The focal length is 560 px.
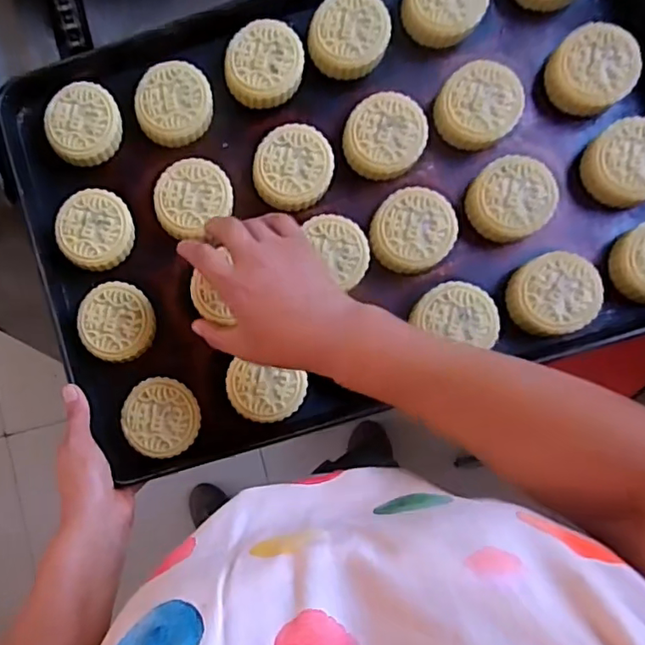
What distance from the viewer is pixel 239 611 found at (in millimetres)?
239

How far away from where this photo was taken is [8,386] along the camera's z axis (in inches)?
50.74

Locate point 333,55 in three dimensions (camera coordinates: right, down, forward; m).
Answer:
(0.000, -0.237, 0.566)

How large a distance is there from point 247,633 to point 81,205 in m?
0.413

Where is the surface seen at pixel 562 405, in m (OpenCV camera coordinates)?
(0.128, 0.051, 0.351)

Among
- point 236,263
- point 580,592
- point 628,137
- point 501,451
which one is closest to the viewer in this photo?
point 580,592

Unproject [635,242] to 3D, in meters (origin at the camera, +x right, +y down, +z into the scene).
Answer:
(0.256, -0.061, 0.573)

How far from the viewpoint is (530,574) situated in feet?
0.794

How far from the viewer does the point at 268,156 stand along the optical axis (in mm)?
537

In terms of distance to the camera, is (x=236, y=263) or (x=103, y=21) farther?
(x=103, y=21)

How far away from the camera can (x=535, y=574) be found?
24.1 centimetres

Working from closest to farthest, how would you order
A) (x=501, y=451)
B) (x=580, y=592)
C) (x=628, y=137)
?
(x=580, y=592)
(x=501, y=451)
(x=628, y=137)

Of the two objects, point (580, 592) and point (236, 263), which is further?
point (236, 263)

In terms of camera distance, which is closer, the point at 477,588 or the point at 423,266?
the point at 477,588

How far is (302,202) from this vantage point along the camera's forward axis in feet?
1.772

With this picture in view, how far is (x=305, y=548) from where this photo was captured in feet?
0.886

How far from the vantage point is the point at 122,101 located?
0.543 m

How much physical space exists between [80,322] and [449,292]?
329mm

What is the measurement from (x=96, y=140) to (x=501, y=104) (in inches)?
14.36

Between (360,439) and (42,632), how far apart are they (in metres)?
1.021

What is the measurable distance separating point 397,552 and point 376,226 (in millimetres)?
341

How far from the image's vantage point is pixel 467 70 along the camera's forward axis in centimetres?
57.9

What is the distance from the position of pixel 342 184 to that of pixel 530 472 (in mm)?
317
